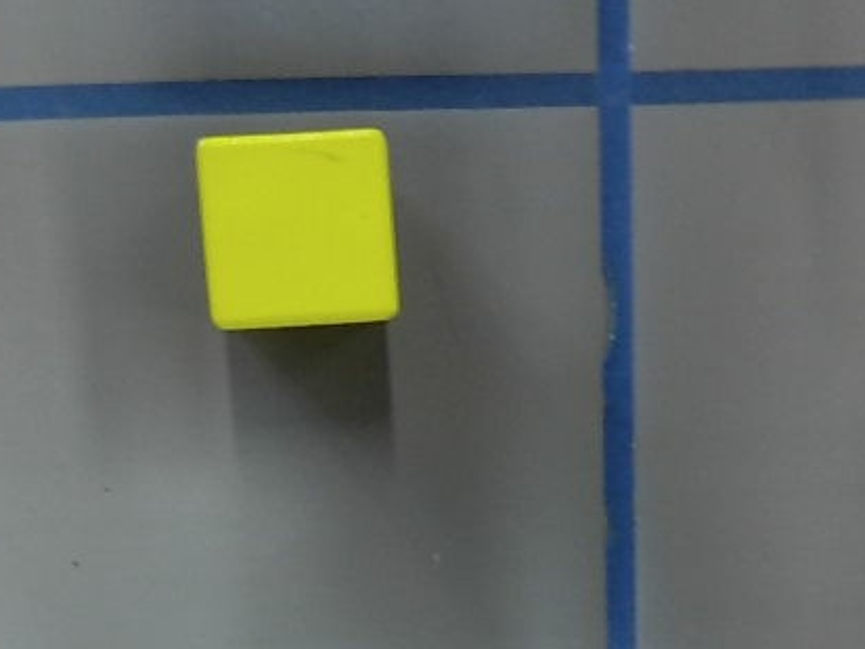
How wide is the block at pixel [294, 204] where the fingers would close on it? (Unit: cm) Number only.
4.9
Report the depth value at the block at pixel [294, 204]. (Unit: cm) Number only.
25.4
